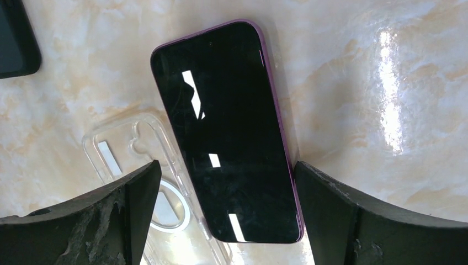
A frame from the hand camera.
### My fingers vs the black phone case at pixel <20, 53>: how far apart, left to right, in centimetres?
From here, 15.3cm left.

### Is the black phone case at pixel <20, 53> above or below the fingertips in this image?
In the image, the black phone case at pixel <20, 53> is above the fingertips.

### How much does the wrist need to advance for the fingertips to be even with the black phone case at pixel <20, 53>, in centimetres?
That'd be 7.6cm.

